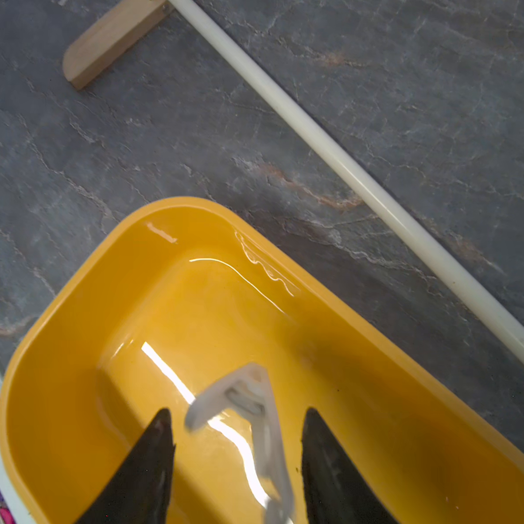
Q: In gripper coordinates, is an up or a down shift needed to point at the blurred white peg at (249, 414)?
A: down
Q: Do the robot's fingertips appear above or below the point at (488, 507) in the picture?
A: above
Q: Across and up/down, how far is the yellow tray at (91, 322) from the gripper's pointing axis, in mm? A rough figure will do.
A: left by 92 mm and down by 31 mm
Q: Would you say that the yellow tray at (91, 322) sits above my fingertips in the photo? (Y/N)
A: Y
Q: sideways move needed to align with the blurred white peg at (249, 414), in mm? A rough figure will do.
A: right by 8 mm
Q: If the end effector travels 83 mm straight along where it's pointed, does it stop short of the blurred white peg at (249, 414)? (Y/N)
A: N
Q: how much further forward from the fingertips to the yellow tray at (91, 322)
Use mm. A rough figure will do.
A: 90 mm
